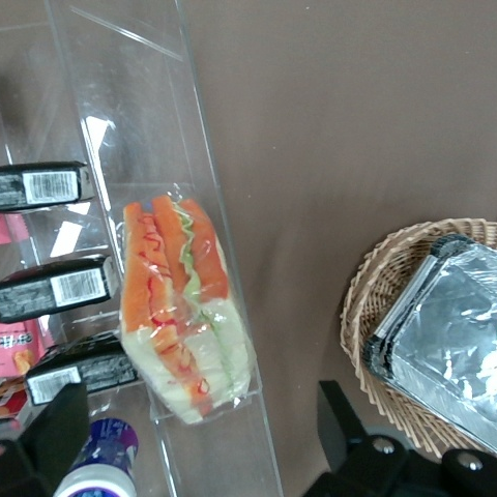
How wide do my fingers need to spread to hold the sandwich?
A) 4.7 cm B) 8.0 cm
A
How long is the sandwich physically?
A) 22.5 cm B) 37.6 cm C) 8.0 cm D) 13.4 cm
D
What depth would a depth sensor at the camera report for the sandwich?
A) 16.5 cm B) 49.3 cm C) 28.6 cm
A
